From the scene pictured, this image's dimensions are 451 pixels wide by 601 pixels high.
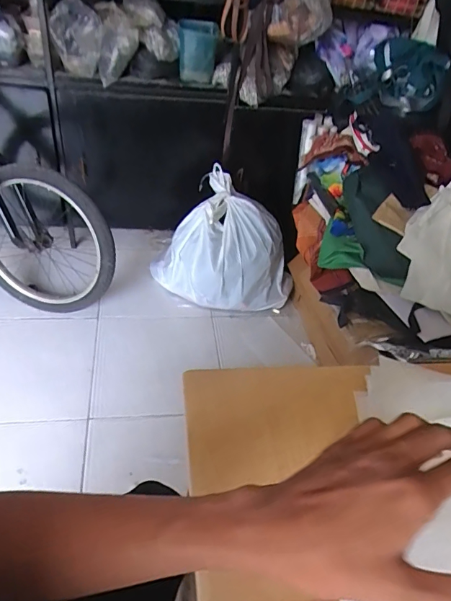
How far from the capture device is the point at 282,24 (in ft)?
4.137

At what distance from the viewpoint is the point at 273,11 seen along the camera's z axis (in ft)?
3.993

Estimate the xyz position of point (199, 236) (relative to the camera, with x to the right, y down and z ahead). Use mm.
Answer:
(-85, -215, 1451)

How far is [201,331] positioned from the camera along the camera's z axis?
157.9 centimetres

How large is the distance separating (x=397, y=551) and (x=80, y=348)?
1.428 meters

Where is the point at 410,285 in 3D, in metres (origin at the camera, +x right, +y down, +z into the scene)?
(0.462, -0.037, 1.090)

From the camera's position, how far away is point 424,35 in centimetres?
126.8

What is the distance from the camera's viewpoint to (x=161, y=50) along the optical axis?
1292 millimetres

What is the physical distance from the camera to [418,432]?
28.2 cm

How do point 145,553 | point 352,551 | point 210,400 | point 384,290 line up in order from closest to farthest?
1. point 352,551
2. point 145,553
3. point 210,400
4. point 384,290

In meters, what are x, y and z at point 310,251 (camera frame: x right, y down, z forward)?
(0.253, -0.144, 1.290)

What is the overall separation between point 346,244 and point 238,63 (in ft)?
2.149

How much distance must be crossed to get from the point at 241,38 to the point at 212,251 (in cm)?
62.9

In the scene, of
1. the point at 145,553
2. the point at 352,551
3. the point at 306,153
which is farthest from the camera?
the point at 306,153

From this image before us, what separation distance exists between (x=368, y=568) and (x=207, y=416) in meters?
0.232

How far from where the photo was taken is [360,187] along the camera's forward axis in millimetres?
1150

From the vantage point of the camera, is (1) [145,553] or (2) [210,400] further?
(2) [210,400]

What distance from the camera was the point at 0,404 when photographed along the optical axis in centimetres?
147.9

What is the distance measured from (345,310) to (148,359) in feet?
2.355

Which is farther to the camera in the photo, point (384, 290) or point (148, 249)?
point (148, 249)

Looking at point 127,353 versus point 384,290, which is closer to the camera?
point 384,290

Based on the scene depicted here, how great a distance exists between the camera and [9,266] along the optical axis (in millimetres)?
1486

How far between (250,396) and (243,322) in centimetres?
112.9
